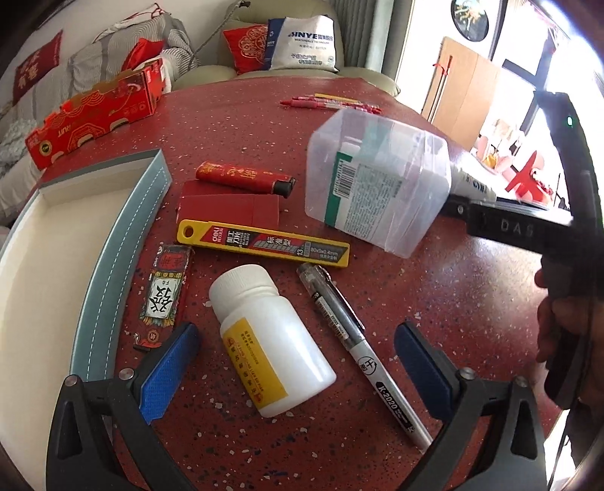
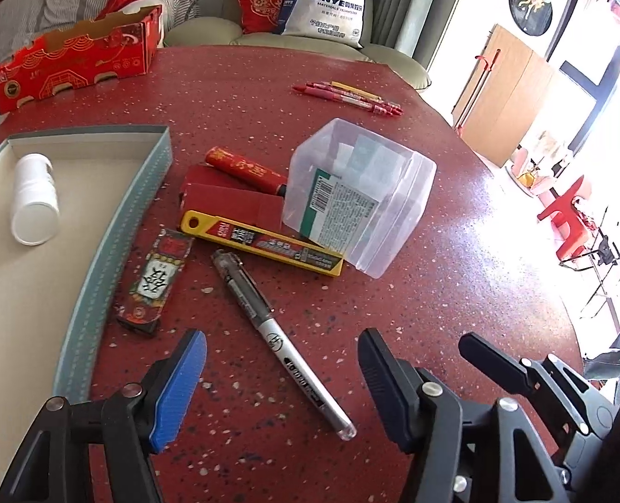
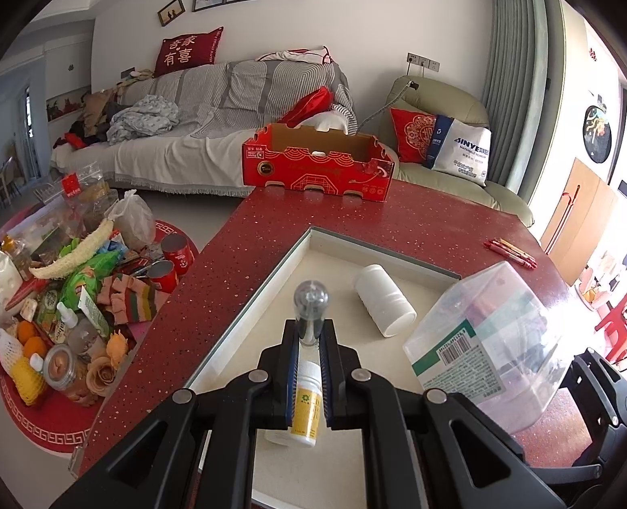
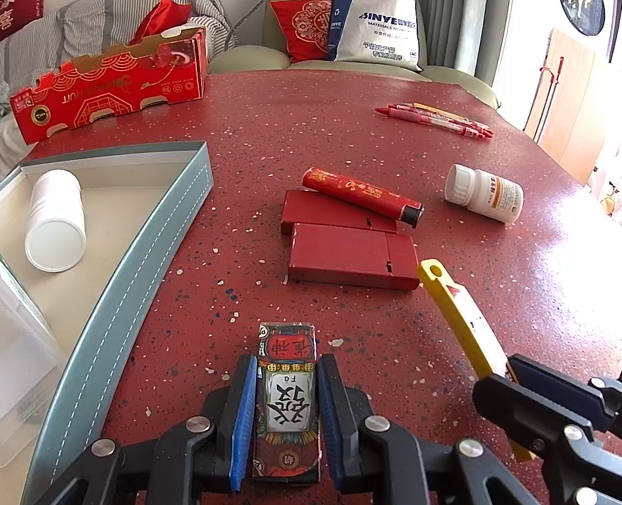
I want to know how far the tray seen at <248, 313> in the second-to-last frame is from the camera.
213 millimeters
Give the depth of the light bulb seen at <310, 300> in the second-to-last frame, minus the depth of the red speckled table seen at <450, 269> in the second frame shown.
-126 millimeters
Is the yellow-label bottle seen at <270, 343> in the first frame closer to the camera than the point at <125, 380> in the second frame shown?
yes
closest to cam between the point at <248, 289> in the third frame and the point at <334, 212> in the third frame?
the point at <248, 289> in the third frame
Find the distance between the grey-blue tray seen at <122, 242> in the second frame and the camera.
139 millimeters
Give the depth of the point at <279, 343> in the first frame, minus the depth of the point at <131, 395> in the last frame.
-28 millimeters
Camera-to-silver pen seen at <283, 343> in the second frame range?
143 millimeters
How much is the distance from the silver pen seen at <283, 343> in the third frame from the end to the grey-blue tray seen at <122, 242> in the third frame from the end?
110 millimeters
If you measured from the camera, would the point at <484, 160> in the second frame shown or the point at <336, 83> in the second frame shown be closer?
the point at <336, 83> in the second frame shown
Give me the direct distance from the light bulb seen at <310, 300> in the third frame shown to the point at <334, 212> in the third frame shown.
350 millimeters
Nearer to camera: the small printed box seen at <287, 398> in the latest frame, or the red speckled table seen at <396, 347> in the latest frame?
the small printed box
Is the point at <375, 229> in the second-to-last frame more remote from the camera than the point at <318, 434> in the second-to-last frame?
yes
